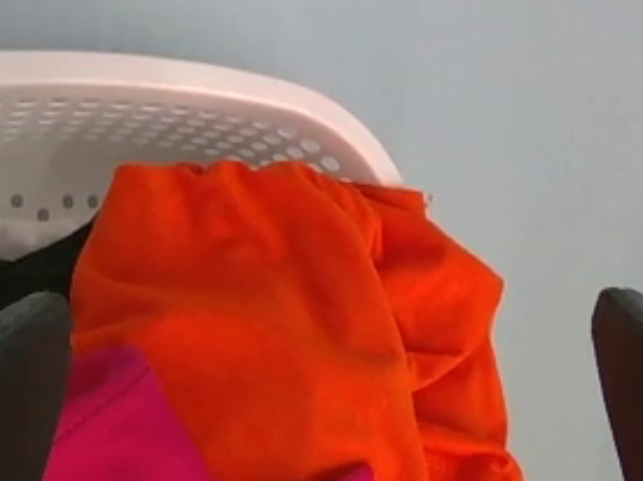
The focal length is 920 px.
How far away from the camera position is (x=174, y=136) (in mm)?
375

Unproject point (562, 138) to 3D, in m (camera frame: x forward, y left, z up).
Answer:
(0.537, -0.143, 0.061)

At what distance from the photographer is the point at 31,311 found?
135 millimetres

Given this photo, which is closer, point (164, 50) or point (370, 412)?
point (370, 412)

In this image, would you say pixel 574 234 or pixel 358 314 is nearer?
pixel 358 314

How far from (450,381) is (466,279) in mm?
41

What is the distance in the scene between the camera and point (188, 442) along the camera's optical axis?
0.268m

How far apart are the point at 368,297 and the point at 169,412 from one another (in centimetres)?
8.7

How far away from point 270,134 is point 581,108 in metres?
0.254

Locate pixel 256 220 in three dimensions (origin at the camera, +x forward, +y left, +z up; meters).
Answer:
(0.333, 0.024, 0.007)

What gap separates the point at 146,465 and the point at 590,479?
0.364 metres

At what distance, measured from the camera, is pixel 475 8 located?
0.506 metres

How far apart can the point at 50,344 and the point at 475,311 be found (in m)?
0.249

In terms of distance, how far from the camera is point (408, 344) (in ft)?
1.150

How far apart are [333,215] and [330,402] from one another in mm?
71

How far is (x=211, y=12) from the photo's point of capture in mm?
429

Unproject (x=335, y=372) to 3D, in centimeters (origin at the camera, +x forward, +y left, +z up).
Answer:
(30.1, -0.5, -4.3)

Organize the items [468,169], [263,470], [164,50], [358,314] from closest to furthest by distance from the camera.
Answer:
[263,470]
[358,314]
[164,50]
[468,169]

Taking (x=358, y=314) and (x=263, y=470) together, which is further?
(x=358, y=314)

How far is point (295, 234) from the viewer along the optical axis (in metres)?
0.330

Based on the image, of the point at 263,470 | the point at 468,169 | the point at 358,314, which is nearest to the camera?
the point at 263,470

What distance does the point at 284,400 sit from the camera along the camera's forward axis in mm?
290

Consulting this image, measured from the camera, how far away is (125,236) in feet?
1.068
